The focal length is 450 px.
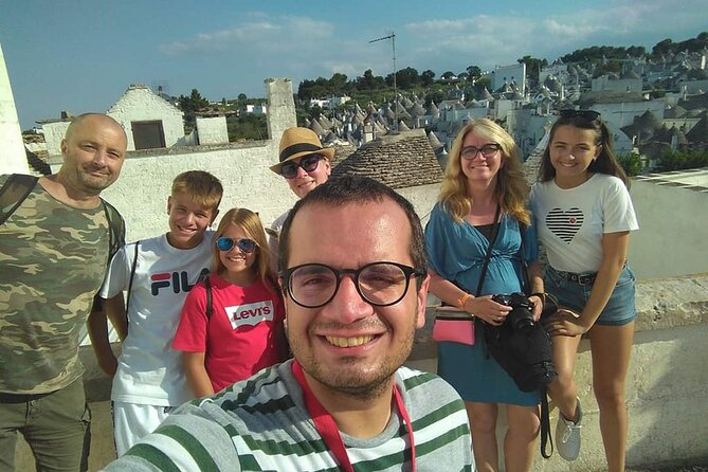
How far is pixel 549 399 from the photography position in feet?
8.81

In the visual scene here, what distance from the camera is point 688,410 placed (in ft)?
9.35

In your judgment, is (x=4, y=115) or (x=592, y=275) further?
(x=4, y=115)

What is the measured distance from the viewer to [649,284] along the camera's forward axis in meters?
2.93

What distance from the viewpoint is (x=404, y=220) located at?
4.50ft

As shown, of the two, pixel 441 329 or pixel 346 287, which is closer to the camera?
pixel 346 287

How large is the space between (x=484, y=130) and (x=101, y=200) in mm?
2130

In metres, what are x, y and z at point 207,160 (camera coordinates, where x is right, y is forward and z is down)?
(-5.49, 16.75, -2.85)

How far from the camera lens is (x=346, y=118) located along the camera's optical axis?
201 ft

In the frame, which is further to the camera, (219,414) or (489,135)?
(489,135)

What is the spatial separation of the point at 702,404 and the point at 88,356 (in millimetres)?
3799

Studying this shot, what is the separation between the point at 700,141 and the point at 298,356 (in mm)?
50837

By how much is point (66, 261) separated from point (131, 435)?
903 millimetres

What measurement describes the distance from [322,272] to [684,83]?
90.1 m

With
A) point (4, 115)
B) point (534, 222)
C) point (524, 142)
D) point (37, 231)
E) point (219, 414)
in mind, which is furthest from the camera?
point (524, 142)

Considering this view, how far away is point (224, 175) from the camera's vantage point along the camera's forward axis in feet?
55.5

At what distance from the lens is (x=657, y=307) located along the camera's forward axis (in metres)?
2.68

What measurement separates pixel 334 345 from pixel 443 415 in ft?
1.69

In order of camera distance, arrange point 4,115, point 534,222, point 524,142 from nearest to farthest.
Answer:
point 534,222
point 4,115
point 524,142

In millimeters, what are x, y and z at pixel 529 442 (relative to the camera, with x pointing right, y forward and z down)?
(973, 2467, 1146)

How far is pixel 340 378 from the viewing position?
123 cm

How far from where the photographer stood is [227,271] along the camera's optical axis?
232cm

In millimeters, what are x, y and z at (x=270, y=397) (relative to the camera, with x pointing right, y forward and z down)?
(-239, 1271, 461)
